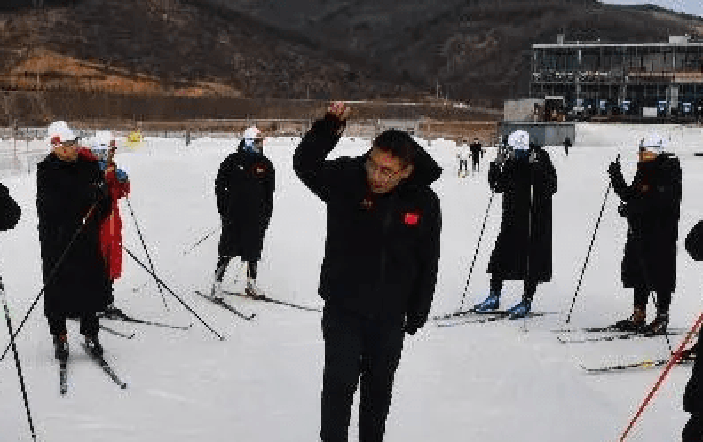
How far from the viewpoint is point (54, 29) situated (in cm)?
7756

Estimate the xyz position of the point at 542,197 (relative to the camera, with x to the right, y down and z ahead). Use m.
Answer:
(1.88, -0.23, 8.30)

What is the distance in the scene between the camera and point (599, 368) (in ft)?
21.4

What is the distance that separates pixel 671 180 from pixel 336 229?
462 cm

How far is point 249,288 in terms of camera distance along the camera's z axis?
8986mm

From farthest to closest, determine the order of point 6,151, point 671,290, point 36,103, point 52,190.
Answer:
point 36,103 > point 6,151 > point 671,290 > point 52,190

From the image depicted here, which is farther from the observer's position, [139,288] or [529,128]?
[529,128]

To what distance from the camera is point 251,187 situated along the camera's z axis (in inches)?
352

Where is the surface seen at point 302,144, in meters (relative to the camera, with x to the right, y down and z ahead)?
(-0.22, -0.34, 3.83)

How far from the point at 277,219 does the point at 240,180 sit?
6.68 metres

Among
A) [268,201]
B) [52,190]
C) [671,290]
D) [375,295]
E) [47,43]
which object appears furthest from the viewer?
[47,43]

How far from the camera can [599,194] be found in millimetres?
20471

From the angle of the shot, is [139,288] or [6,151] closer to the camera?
[139,288]

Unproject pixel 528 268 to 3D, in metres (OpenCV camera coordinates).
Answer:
(1.75, 0.48, 8.31)

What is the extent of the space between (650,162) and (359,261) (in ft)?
14.8

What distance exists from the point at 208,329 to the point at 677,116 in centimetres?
6176

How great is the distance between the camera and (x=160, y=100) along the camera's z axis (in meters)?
67.8

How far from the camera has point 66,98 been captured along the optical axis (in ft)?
204

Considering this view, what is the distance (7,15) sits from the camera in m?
81.0

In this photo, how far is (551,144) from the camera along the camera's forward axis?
40.1 metres

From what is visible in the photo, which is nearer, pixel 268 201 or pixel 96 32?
pixel 268 201

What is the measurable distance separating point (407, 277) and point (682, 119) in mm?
61183

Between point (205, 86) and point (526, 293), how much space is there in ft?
234
